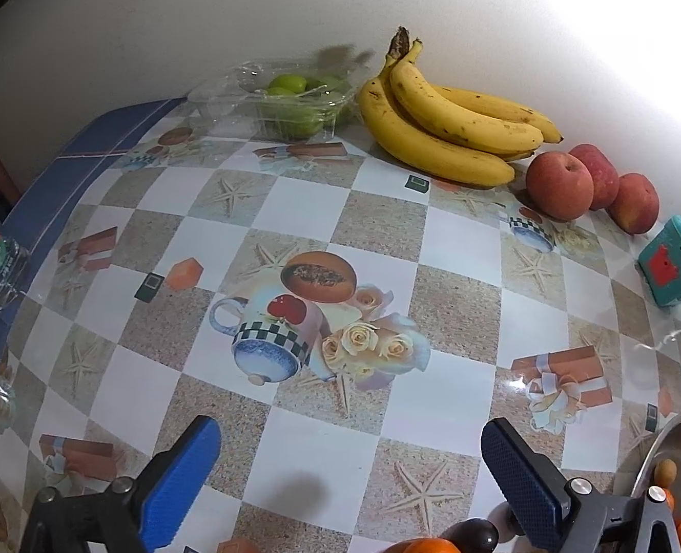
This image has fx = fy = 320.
Of the two, the surface at (392, 518) and the surface at (418, 268), which is closest to the camera? Return JSON.
Answer:
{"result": "surface at (392, 518)"}
The surface at (275, 352) is how far from the camera (mm)? Return JSON.
Answer:
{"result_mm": 190}
Which is further off, the surface at (528, 485) or the surface at (377, 158)? Return JSON.
Answer:
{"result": "surface at (377, 158)"}
Taking depth into account, what's the distance between the surface at (275, 352) and the surface at (418, 268) (mm)? Return JSON.
Answer:
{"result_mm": 116}
what is distance of the surface at (271, 167) to the camera
[mm] Return JSON.
Answer:
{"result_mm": 285}
What's the depth to the surface at (378, 387) (mm)? Return JSON.
Answer:
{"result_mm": 179}
need distance the surface at (377, 158) to the surface at (271, 167)
[mm] Return JSON.
Answer:
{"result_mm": 104}
